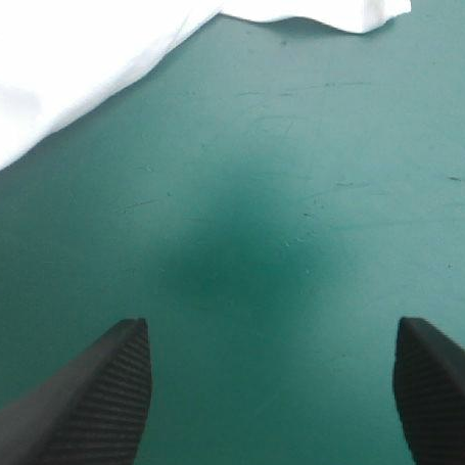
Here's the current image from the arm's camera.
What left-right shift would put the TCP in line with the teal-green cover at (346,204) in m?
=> right by 0.034 m
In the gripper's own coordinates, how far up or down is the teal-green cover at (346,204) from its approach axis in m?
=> up by 0.003 m
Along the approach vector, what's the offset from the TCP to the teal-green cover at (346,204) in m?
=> 0.104 m
